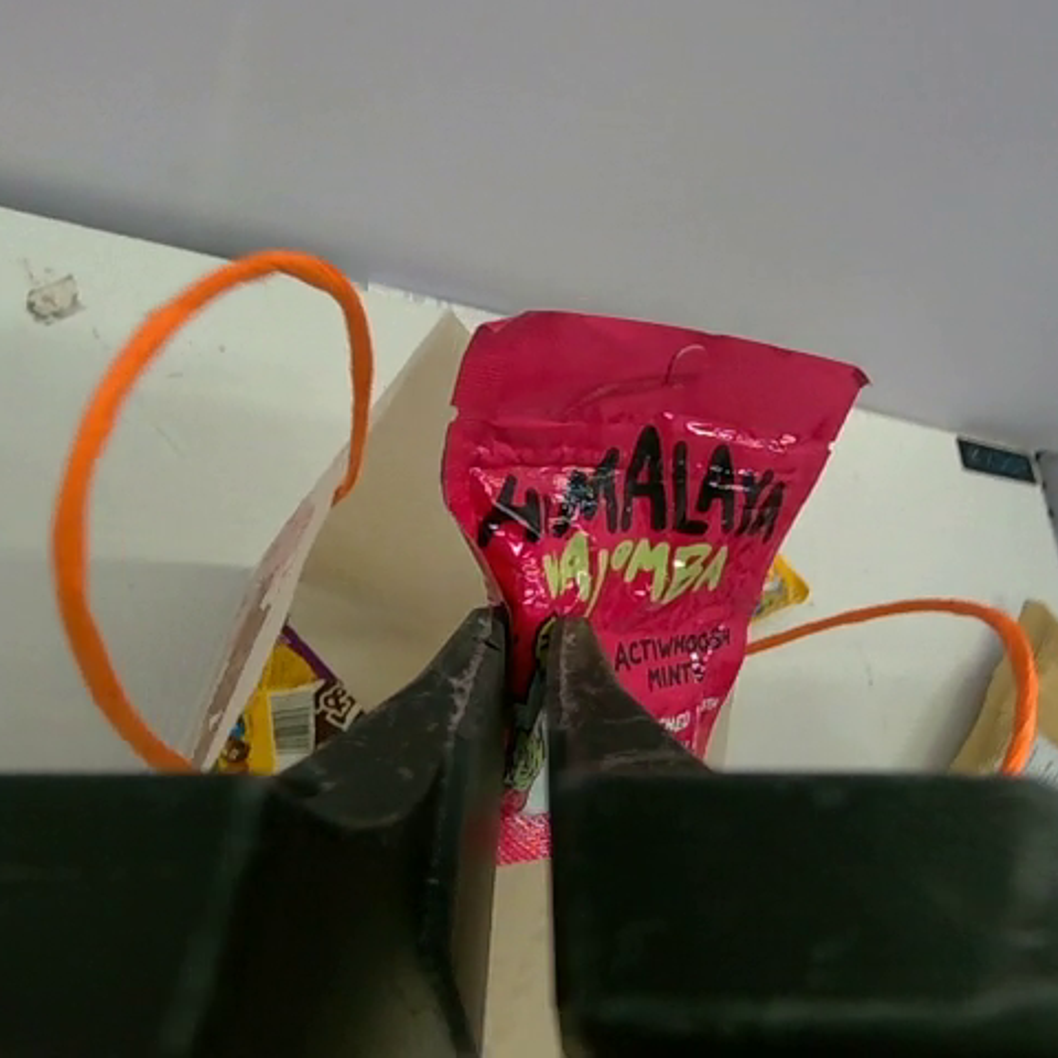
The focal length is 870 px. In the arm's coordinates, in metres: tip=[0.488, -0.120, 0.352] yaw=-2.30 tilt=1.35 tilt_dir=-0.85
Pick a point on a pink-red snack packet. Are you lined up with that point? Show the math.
Pink-red snack packet: pixel (631, 463)
Going straight down, the gripper lands at: (532, 634)
Error right in the picture ≈ 0.009 m
Error up in the picture ≈ 0.026 m
Picture right, in the arm's axes = (cos(yaw), sin(yaw)) = (cos(-2.30), sin(-2.30)) = (-0.666, -0.746)
Picture up, in the arm's axes = (-sin(yaw), cos(yaw)) = (0.746, -0.666)
Move = error right * picture right + error up * picture up = 0.009 * (-0.666, -0.746) + 0.026 * (0.746, -0.666) = (0.013, -0.024) m
Target = tip + move = (0.488, -0.120) + (0.013, -0.024) = (0.501, -0.144) m
Length of the move = sqrt(0.013^2 + (-0.024)^2) = 0.027 m
Lined up (within 0.02 m)? 0.027 >= 0.02, so no
